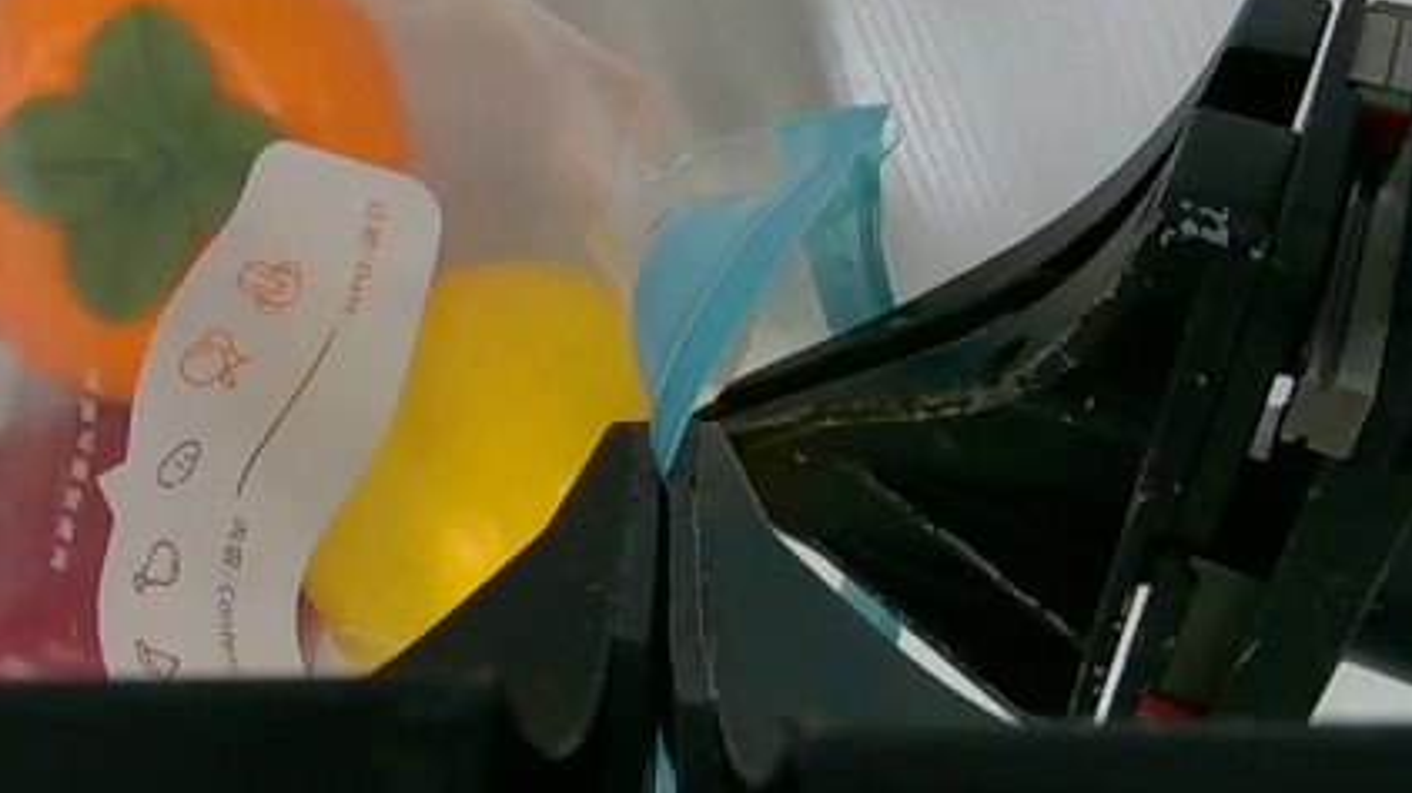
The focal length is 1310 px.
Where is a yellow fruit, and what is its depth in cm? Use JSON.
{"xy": [516, 386], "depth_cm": 21.5}
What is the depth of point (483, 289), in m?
0.222
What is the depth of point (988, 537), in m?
0.193
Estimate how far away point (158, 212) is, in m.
0.210
